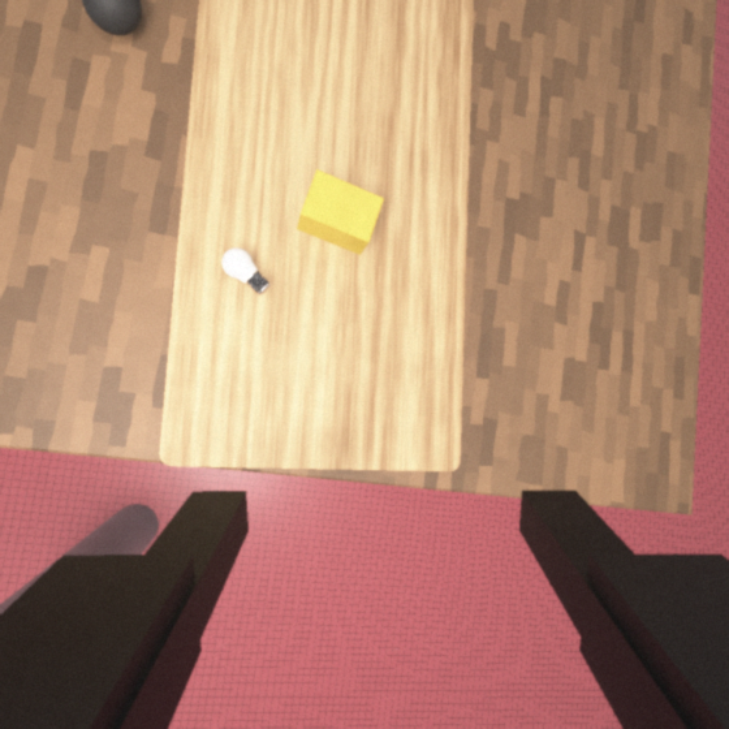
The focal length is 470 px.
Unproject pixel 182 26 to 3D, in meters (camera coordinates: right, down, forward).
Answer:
(-0.146, -0.271, 0.375)

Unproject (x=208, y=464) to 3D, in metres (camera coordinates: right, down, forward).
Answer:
(-0.117, 0.075, 0.352)

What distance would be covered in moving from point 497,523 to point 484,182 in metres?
0.92

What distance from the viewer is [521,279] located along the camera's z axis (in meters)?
0.43

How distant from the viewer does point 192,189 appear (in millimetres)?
365

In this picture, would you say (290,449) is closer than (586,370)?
Yes

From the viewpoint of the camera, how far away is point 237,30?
1.258 feet

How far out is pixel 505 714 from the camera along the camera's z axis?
3.613ft

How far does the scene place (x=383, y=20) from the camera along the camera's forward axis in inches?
16.29

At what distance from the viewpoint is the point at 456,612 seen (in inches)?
43.07

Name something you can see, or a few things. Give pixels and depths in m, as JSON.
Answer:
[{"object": "bulb", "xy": [244, 270], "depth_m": 0.350}, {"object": "block", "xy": [340, 212], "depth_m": 0.354}, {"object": "ball", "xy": [115, 14], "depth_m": 0.336}]

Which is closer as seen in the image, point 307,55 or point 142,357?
point 142,357

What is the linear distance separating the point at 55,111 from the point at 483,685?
4.273ft

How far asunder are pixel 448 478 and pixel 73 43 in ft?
1.48

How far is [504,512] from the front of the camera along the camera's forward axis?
44.93 inches

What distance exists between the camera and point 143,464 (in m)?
0.97

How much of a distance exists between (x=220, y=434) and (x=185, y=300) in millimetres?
106
